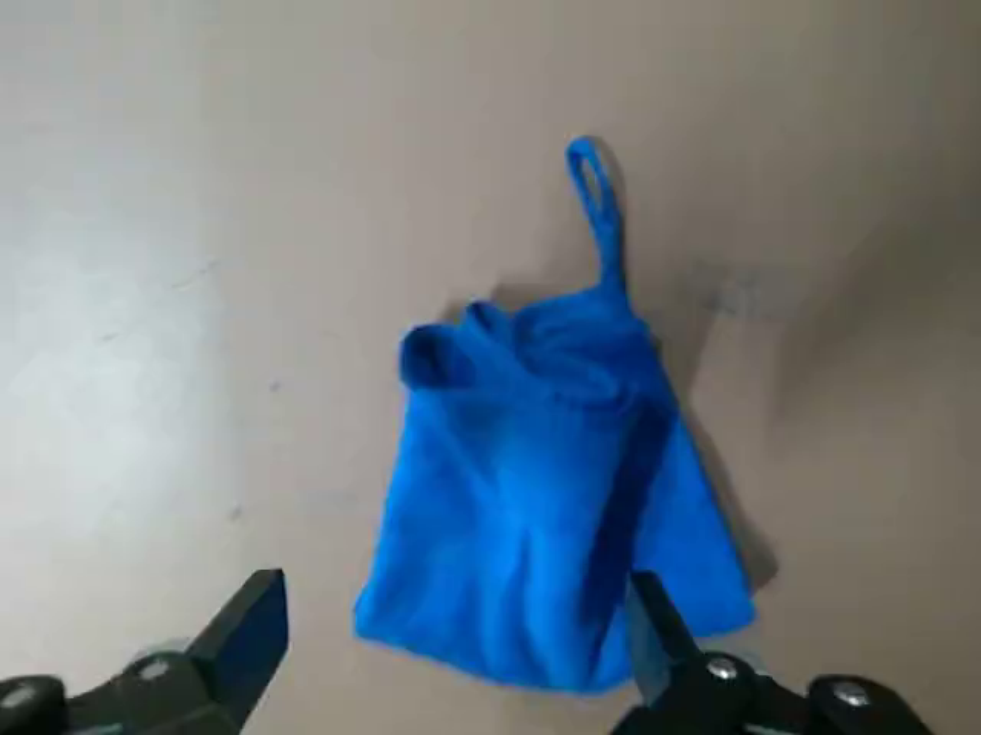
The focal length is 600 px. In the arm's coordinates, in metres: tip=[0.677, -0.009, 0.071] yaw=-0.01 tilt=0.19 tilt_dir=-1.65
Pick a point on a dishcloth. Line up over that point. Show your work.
Dishcloth: at (535, 506)
Where the gripper would land: (470, 483)
Offset right in the image ≈ 0.023 m
Offset up in the image ≈ -0.005 m
Image right, in the arm's axes = (cos(yaw), sin(yaw)) = (cos(-0.01), sin(-0.01)) = (1.000, -0.010)
Image up, in the arm's axes = (-sin(yaw), cos(yaw)) = (0.010, 1.000)
Move = offset right × image right + offset up × image up = 0.023 × (1.000, -0.010) + (-0.005) × (0.010, 1.000) = (0.023, -0.005) m
Goal = tip + move = (0.677, -0.009) + (0.023, -0.005) = (0.700, -0.014) m
Length of the move = √(0.023² + (-0.005)²) = 0.024 m
Lined up before the move (within 0.02 m)? 0.024 ≥ 0.02, so no
